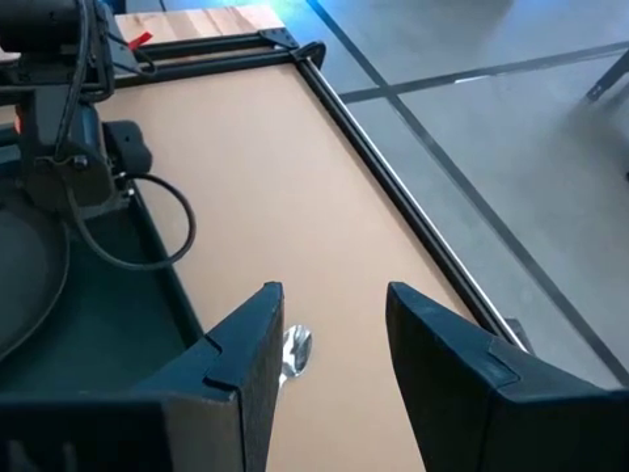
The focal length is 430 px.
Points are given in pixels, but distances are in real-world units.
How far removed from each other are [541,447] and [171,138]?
2.155ft

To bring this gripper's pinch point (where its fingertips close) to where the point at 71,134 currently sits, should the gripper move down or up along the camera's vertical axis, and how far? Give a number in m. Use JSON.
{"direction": "up", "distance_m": 0.088}

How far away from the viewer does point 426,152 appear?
216.3 cm

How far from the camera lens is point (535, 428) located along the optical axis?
0.176ft

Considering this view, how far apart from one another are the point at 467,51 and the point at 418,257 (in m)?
2.597

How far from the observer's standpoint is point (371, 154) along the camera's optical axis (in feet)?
2.342

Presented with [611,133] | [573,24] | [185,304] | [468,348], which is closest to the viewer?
[468,348]

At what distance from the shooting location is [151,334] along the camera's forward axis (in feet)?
1.531

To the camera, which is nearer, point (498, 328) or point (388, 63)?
point (498, 328)

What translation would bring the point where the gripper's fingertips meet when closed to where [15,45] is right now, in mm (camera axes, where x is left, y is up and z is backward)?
(214, 149, -178)

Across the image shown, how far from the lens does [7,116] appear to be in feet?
1.917

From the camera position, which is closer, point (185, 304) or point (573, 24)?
point (185, 304)

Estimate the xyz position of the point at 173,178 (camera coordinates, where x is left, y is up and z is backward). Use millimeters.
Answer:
(199, 80, -600)

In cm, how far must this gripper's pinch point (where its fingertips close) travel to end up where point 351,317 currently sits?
45.8

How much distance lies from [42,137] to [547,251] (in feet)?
6.995

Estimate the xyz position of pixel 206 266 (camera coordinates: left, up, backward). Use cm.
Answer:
(13.7, -3.9, -54.2)

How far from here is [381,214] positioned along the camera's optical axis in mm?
662

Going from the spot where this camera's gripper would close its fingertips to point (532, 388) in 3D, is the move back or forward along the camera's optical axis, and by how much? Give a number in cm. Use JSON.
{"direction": "back", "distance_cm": 4.9}

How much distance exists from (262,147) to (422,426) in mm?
622

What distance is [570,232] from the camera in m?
2.106

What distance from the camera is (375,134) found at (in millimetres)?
2143

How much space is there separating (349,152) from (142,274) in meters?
0.385

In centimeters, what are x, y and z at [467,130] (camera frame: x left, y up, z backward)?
(-82.4, 57.2, -233.4)

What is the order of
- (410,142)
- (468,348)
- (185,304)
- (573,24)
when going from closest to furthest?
(468,348), (185,304), (410,142), (573,24)

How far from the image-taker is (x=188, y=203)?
552 mm

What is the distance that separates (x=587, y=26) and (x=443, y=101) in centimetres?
193.4

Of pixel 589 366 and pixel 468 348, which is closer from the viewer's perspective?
pixel 468 348
